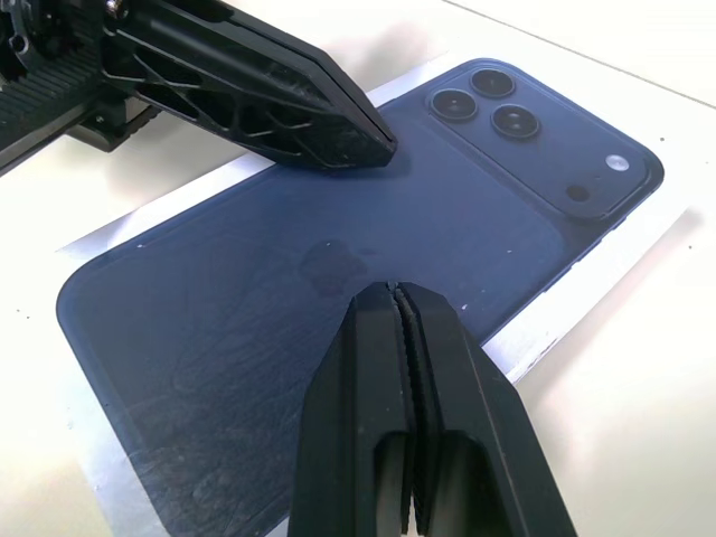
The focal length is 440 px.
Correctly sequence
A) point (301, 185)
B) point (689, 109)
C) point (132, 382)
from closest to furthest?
1. point (132, 382)
2. point (301, 185)
3. point (689, 109)

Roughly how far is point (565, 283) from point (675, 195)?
0.176 feet

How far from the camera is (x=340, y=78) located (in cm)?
11.8

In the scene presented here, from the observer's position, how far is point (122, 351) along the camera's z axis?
0.311 ft

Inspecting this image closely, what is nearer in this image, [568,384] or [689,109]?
[568,384]

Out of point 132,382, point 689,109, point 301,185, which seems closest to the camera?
point 132,382

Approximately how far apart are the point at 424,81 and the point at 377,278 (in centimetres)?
8.2

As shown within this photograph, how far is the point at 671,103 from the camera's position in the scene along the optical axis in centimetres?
18.8

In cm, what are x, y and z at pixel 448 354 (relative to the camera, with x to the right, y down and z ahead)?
(1.5, 1.3, 6.8)

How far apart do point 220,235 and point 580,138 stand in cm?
11.1

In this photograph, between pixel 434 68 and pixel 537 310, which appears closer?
pixel 537 310

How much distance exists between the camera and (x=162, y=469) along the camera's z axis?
8.2 centimetres

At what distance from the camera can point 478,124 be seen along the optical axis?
139mm

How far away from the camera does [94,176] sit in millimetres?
163

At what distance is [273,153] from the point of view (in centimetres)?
12.2

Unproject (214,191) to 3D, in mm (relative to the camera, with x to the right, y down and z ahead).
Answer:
(-38, -21, 120)

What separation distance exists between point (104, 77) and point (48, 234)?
69 mm

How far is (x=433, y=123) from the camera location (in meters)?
0.139

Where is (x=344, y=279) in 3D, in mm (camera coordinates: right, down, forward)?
(-2, 3, 107)

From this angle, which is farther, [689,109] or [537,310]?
[689,109]

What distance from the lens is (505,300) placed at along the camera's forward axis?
0.103 m

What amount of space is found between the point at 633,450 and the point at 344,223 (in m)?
0.095

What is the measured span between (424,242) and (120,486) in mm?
84
